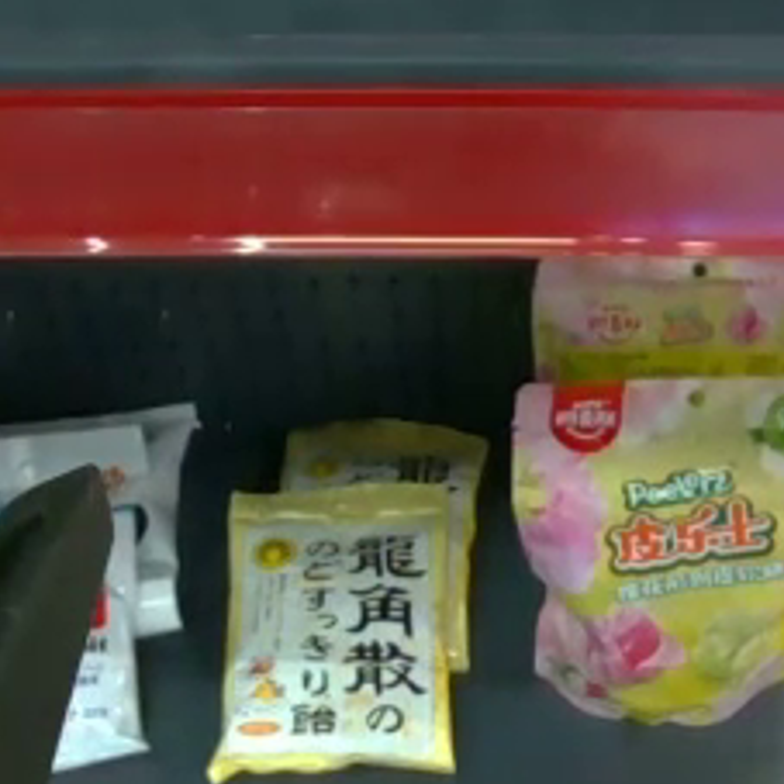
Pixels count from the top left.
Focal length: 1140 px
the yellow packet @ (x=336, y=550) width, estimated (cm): 11.8
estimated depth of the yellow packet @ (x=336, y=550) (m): 0.665
